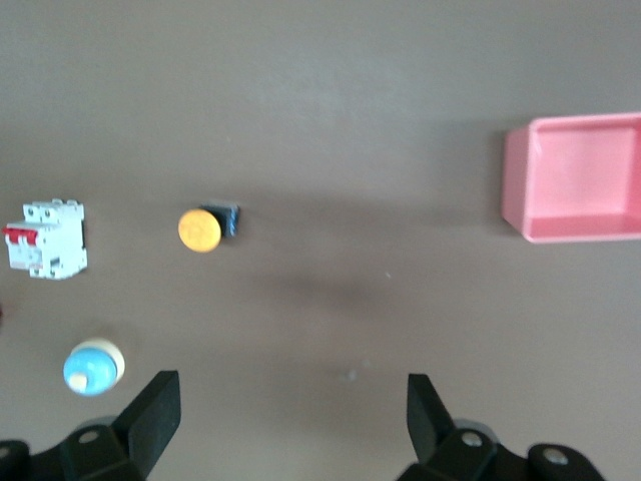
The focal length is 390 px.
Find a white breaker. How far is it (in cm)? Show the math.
Pixel: (45, 245)
Edge pixels: (41, 202), (46, 277)
Size in pixels = sqrt((46 - 41)^2 + (277 - 202)^2) = 75 px
True size: about 7.9 cm
Distance from the camera = focal length * true size / size in pixels = 390 * 7.9 / 75 = 41.1 cm
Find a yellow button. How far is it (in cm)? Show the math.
Pixel: (198, 227)
Edge pixels: (199, 209), (199, 252)
Size in pixels = 252 - 209 = 43 px
True size: about 3.9 cm
Distance from the camera = focal length * true size / size in pixels = 390 * 3.9 / 43 = 35.4 cm
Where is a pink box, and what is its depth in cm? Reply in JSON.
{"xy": [571, 167], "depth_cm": 40.2}
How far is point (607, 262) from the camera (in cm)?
42.7
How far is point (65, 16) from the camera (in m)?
0.391
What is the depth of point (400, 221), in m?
0.426
